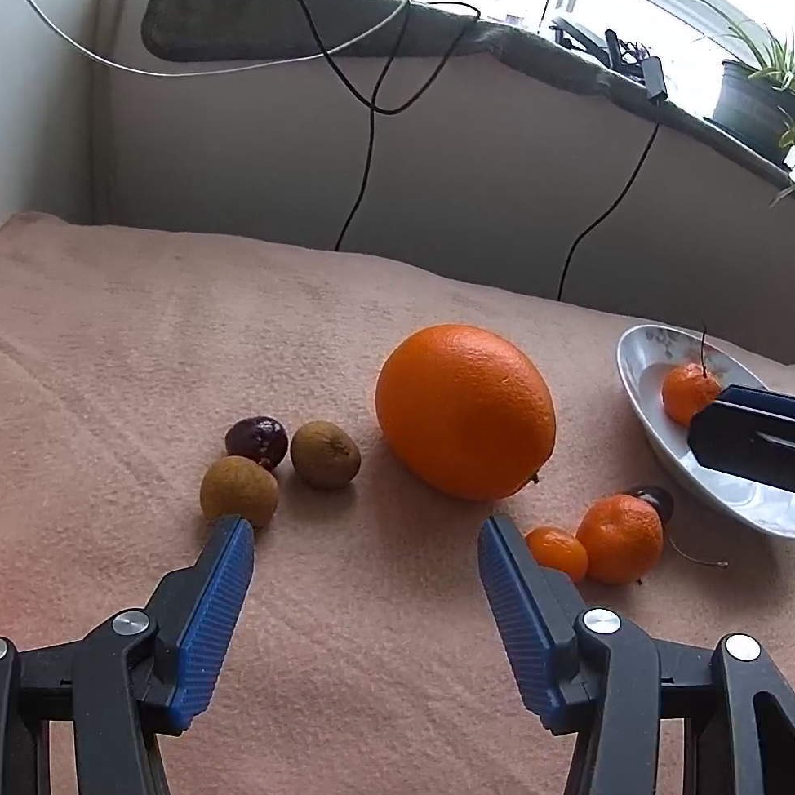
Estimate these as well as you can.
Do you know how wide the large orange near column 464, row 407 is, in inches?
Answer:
approx. 2.9 inches
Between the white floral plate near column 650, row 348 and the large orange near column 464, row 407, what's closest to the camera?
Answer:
the large orange
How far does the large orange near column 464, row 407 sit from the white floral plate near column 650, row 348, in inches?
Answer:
approx. 7.9 inches
